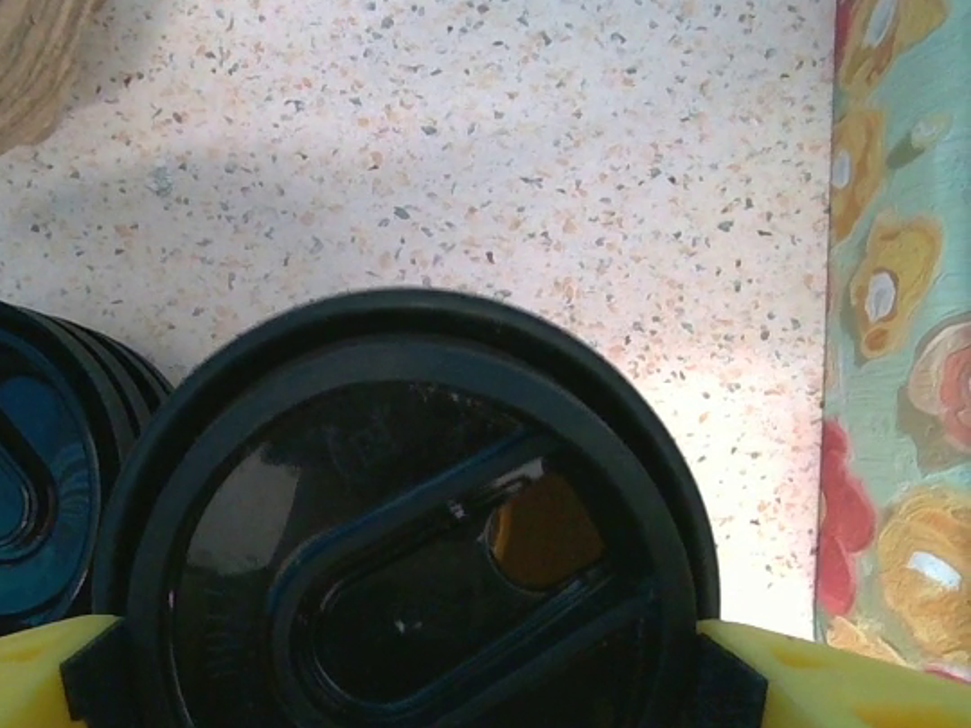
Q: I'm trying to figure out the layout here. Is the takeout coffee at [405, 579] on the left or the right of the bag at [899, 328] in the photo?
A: left
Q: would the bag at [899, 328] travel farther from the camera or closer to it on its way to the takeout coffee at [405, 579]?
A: closer
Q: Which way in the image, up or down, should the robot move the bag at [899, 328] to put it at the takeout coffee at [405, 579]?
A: down
